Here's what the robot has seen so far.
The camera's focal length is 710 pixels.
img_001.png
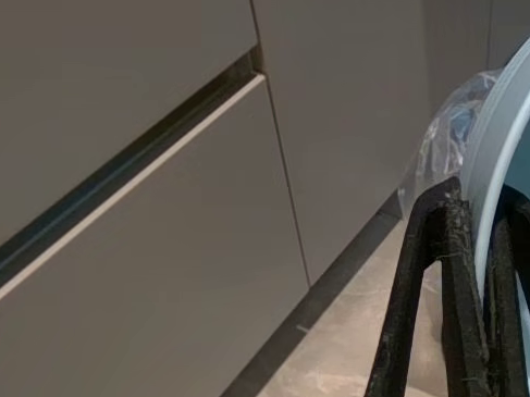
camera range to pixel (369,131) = 33 inches.
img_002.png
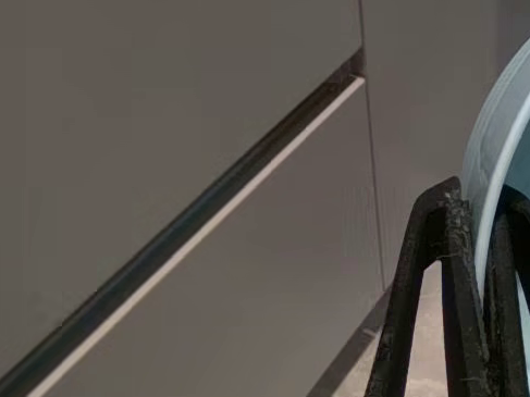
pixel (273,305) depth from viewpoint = 25 inches.
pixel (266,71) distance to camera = 21 inches.
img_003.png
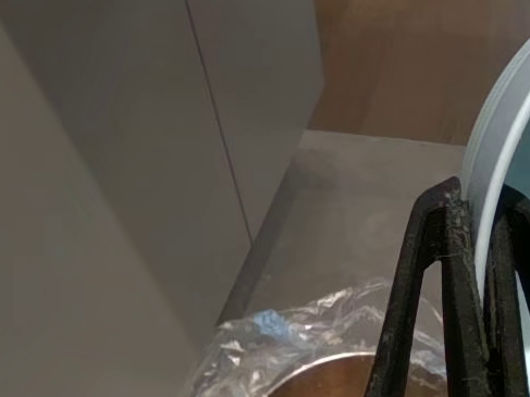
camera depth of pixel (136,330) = 27 inches.
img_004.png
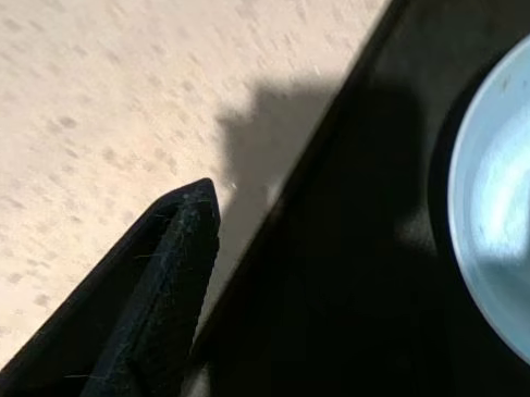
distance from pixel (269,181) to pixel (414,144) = 2 inches.
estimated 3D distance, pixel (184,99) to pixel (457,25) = 4 inches.
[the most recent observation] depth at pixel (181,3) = 11 inches.
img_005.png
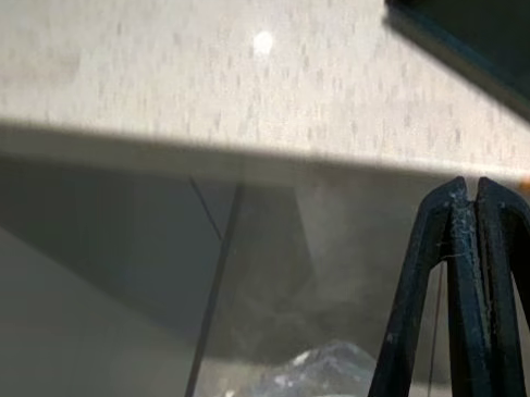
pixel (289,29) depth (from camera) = 15 inches.
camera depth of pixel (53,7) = 16 inches.
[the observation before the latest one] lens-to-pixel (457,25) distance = 10 inches.
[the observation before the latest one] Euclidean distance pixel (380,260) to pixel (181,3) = 5 inches.
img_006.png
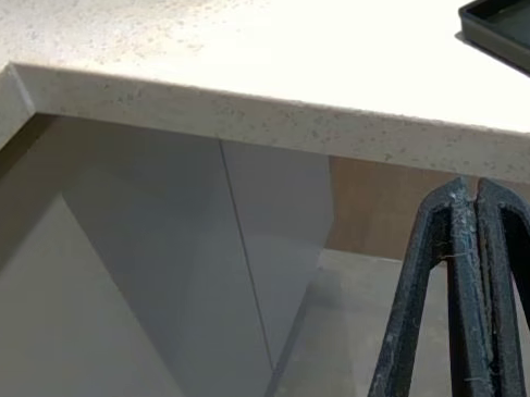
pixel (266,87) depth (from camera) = 17 inches.
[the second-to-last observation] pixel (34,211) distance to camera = 24 inches.
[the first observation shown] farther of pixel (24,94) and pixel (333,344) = Pixel (333,344).
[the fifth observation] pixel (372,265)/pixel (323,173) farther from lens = Pixel (372,265).
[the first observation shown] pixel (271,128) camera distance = 27 inches.
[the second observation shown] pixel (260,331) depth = 25 inches.
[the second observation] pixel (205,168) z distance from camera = 20 inches.
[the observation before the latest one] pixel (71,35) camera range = 16 inches.
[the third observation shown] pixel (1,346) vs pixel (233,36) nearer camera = Pixel (1,346).
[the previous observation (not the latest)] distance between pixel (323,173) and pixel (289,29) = 3 inches.
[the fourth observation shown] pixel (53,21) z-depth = 11 inches.
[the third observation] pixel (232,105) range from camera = 32 inches.
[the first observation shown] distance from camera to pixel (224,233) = 27 inches.
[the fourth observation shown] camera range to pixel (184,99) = 11 inches.
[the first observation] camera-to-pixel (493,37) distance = 41 inches.
